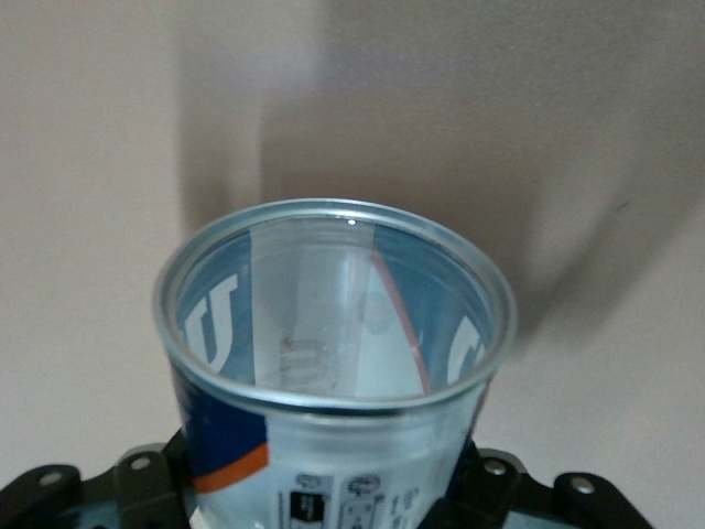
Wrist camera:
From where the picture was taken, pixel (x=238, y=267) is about 13.0cm away.
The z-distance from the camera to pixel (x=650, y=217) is 11.6cm.
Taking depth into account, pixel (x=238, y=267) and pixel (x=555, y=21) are 10.4cm apart.
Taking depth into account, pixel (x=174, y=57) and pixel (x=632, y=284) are 14.6cm apart.
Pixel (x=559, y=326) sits 13.9cm from the camera.
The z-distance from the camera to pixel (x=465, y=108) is 10.9cm.
